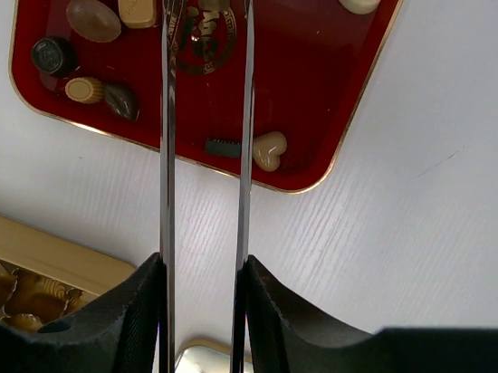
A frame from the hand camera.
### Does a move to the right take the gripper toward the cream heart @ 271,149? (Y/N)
Y

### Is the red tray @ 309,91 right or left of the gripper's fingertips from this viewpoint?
right

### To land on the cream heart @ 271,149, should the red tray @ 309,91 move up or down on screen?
down

